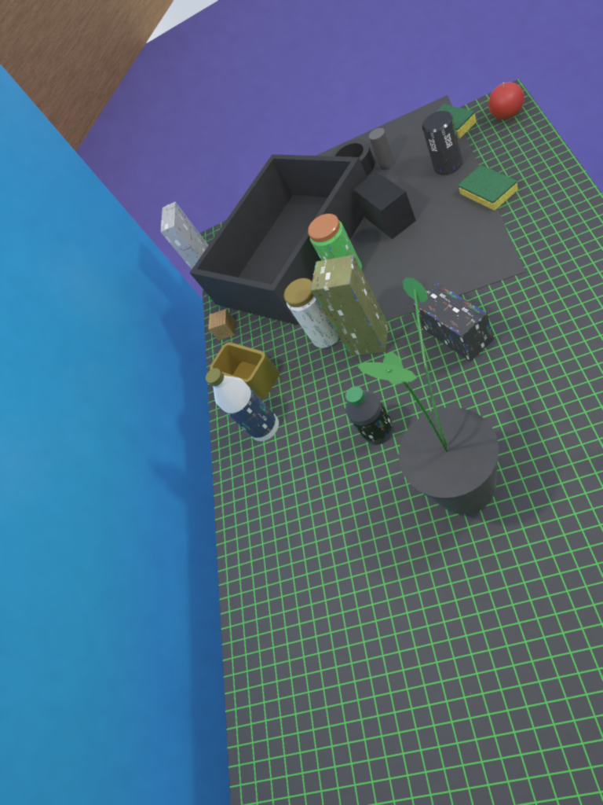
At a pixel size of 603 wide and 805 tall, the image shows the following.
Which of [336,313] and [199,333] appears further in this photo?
[199,333]

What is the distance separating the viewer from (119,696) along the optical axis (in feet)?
3.00

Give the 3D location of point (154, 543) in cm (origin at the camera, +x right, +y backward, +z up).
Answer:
(-28.8, -114.2, -27.6)

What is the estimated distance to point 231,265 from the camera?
4.666 ft

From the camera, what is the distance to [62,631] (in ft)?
2.80

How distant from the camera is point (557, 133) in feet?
4.12

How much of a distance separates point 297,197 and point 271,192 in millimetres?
83

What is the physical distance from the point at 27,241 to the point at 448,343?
0.81 m

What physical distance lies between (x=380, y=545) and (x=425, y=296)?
1.342 feet

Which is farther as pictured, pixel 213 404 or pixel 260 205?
pixel 260 205

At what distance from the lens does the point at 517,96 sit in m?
1.28

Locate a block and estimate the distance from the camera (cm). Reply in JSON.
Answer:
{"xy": [221, 325], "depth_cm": 132.9}

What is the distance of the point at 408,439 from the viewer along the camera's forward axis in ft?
2.92

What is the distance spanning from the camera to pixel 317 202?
1.47m

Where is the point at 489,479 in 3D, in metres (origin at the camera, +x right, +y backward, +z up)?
(0.265, -0.824, -0.108)

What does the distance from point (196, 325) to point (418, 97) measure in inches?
83.47

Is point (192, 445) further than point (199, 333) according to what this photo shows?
No

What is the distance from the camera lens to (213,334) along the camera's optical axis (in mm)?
1356
